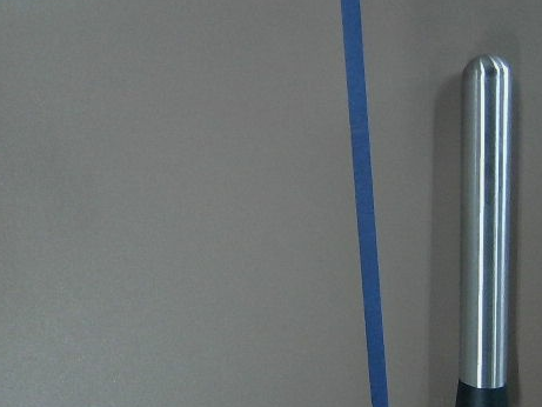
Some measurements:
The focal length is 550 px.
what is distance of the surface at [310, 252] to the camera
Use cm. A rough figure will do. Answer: 30 centimeters
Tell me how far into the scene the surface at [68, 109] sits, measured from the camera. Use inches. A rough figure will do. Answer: 12 inches
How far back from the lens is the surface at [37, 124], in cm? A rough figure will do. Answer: 30 centimeters
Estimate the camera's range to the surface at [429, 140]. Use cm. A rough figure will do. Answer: 29 centimeters
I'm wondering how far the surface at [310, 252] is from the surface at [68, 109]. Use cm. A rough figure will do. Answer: 15 centimeters
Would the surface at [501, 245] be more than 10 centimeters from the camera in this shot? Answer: Yes
